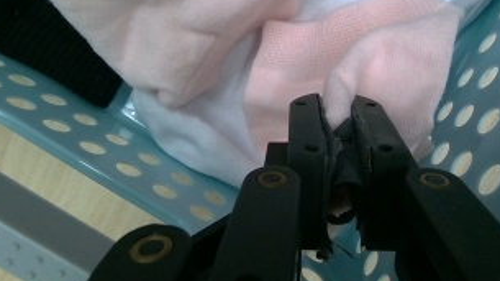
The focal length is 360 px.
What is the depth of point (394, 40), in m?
0.112
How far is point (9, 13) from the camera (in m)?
0.150
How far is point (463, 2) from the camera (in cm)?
13.0
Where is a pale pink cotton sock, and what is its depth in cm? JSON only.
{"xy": [372, 53], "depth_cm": 11.3}
